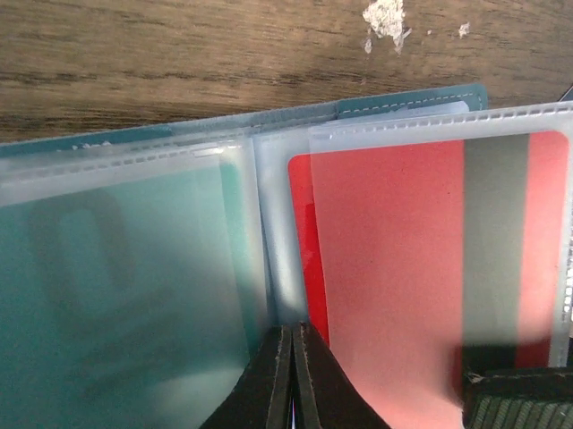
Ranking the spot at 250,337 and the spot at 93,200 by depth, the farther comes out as the spot at 250,337.
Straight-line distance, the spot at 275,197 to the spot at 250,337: 3.7 centimeters.
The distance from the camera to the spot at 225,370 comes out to 8.9 centimeters.
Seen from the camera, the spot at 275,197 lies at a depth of 8.4 centimeters.
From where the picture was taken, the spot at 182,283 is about 8.0 centimeters away.
